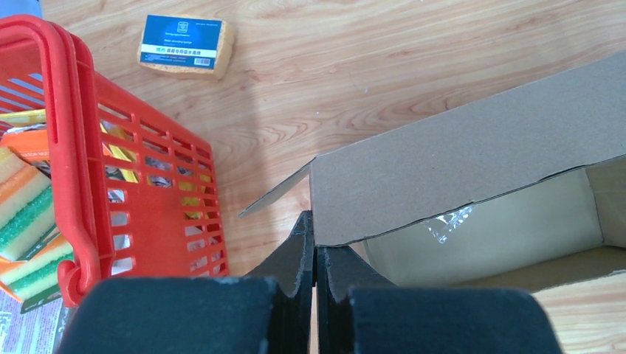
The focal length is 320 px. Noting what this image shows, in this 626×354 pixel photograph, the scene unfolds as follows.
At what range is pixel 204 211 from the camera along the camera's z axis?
34.3 centimetres

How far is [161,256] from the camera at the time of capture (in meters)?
0.248

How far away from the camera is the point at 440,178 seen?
0.106 meters

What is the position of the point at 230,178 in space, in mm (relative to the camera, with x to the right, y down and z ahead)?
(-112, -2, 407)

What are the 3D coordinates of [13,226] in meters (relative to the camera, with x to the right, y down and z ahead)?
(-0.249, 0.037, 0.258)

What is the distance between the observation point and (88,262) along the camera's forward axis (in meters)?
0.160

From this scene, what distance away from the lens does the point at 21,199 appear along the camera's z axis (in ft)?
0.880

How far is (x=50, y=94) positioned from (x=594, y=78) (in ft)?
0.809

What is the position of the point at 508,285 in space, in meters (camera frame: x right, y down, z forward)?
(0.198, 0.110, 0.329)

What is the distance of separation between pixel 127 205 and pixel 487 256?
1.178ft

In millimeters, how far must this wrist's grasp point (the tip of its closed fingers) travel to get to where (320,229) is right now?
44

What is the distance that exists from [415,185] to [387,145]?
2.0cm

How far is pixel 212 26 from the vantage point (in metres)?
0.381

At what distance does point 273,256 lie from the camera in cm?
9.1

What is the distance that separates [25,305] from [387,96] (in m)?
0.439

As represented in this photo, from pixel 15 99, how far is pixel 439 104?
0.393 m

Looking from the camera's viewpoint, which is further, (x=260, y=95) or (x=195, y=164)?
(x=260, y=95)

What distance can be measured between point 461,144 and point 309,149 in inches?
11.39

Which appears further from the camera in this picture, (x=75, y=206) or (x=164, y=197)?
(x=164, y=197)

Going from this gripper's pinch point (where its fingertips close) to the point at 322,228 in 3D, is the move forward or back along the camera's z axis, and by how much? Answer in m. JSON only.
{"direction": "back", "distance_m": 0.043}

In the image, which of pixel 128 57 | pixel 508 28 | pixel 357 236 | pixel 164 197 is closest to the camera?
pixel 357 236

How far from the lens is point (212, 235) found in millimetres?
358

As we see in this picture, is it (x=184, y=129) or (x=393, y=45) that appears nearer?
(x=184, y=129)

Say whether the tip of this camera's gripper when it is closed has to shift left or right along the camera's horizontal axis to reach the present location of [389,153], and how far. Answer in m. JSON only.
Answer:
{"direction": "right", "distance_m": 0.027}

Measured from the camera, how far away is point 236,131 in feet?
1.338

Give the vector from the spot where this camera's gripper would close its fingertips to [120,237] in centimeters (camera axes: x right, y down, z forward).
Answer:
(-13.2, 2.2, 6.4)

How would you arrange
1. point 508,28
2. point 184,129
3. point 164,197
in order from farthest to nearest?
point 508,28, point 184,129, point 164,197
